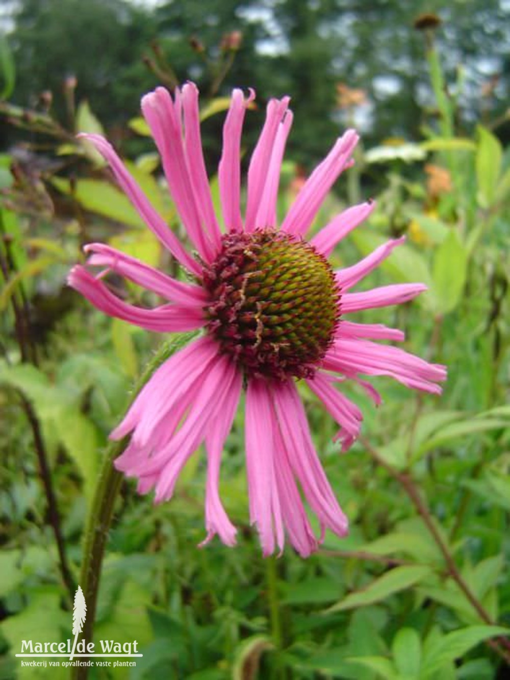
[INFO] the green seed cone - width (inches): 1.2
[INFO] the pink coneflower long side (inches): 3.7
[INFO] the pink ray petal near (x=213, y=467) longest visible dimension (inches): 1.2
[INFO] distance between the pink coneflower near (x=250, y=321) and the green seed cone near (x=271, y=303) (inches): 0.3
